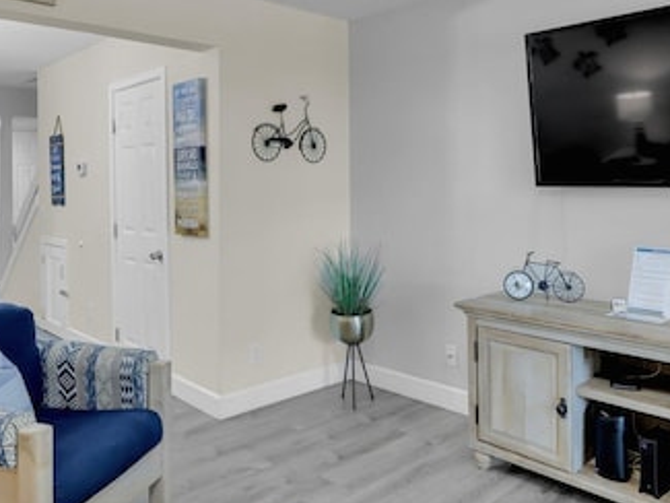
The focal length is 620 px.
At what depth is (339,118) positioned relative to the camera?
4.08 m

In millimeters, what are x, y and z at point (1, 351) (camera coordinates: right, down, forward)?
(-1248, 365, 2309)

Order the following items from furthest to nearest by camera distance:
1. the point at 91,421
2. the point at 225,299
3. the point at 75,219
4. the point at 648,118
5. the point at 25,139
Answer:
the point at 25,139 > the point at 75,219 > the point at 225,299 > the point at 648,118 > the point at 91,421

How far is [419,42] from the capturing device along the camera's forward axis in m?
3.66

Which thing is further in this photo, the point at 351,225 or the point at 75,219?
the point at 75,219

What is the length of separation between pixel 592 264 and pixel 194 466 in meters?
2.12

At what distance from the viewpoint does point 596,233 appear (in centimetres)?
307

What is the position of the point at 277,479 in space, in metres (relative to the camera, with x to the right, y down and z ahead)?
(-0.27, 1.00, 2.92)

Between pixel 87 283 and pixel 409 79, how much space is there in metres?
3.05

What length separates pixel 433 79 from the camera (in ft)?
11.9

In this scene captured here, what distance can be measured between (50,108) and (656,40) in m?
4.95

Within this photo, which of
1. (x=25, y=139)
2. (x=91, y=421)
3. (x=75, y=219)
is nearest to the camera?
(x=91, y=421)

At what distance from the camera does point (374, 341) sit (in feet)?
13.7

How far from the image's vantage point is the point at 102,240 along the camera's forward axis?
4774 millimetres

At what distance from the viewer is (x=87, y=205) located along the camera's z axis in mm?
4955

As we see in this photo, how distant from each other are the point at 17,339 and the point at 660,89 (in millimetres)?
2790

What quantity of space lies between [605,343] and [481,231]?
1.07 metres

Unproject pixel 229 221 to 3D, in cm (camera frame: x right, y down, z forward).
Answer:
(-62, -18, 358)

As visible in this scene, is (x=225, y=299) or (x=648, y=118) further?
(x=225, y=299)

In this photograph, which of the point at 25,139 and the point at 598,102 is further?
the point at 25,139

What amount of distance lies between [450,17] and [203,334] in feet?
7.72

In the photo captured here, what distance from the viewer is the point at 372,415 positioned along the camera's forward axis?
12.0 feet

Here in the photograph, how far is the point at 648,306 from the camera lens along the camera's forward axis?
107 inches
